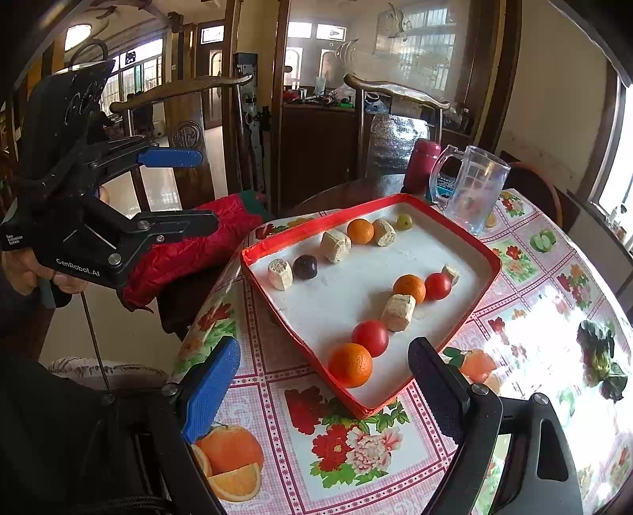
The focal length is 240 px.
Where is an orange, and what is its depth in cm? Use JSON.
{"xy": [350, 365], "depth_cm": 16.9}
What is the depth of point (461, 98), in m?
1.125
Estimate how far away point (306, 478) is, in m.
0.131
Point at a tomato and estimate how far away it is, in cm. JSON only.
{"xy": [371, 338], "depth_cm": 19.3}
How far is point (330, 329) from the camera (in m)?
0.226
